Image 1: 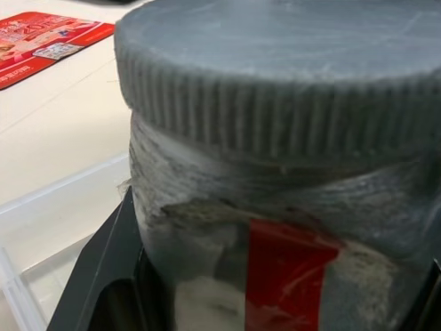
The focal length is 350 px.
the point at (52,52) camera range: 18.5 in
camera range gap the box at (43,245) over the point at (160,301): 6.0 in
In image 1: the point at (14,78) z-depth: 15.9 in
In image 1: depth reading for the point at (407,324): 2.6 in
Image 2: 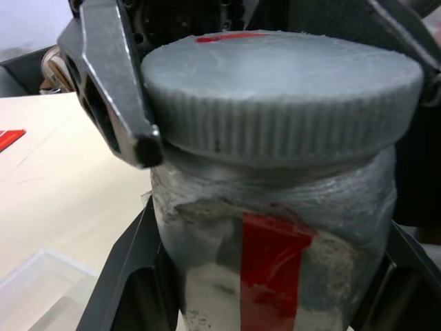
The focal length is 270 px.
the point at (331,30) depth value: 2.6 in
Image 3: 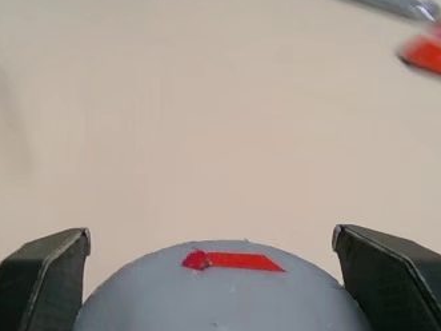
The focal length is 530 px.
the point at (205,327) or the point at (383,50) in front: the point at (205,327)
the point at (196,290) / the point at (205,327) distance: 0.3 in
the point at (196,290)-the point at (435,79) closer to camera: the point at (196,290)
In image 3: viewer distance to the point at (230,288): 3.2 in
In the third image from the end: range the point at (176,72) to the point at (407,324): 2.4 in
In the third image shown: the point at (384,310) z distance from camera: 3.1 in
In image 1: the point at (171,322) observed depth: 2.7 in
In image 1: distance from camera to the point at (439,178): 2.3 in
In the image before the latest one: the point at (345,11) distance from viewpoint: 2.4 in
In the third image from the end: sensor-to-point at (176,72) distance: 1.8 in
